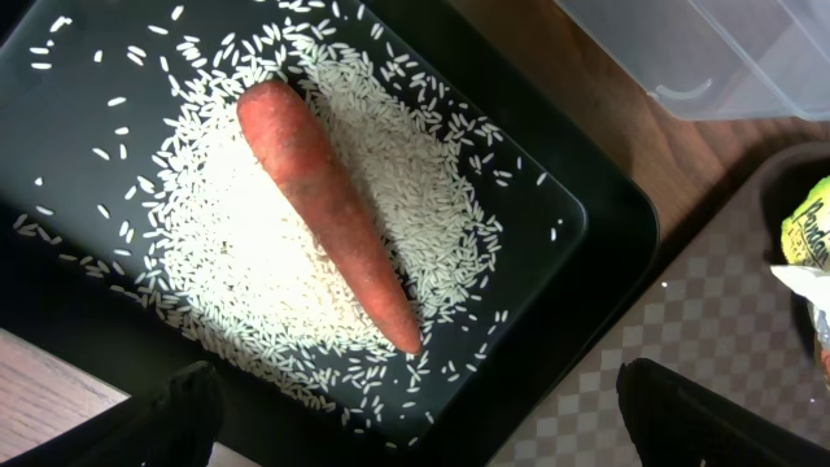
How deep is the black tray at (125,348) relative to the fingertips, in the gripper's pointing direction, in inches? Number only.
2.4

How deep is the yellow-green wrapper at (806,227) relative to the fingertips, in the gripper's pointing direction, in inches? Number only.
5.3

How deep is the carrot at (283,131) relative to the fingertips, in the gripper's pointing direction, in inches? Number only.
3.4

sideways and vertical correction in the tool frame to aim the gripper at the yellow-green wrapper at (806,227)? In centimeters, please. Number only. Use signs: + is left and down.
[-21.1, 2.4]

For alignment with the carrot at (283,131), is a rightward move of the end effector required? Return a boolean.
false

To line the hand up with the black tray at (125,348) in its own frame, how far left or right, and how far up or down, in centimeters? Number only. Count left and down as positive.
[11.8, 4.3]

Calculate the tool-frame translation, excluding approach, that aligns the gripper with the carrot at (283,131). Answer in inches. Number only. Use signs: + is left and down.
[2.0, -1.5]

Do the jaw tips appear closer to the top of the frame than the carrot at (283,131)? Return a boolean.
false

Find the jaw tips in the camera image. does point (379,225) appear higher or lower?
higher

